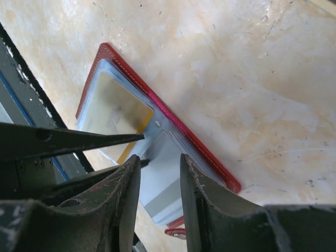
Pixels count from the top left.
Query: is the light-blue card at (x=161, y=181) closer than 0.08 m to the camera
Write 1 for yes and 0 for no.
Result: 0
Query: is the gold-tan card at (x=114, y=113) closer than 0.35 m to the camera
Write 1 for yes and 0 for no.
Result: 1
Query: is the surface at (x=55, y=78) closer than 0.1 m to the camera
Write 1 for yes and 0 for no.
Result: 0
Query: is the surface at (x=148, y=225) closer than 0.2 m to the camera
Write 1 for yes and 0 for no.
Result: 0
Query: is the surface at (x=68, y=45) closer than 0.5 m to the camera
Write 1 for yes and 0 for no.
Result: 1
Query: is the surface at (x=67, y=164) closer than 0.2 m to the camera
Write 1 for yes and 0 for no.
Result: 0
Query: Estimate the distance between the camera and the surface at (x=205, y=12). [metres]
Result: 0.131 m
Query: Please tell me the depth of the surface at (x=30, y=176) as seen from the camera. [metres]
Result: 0.151 m
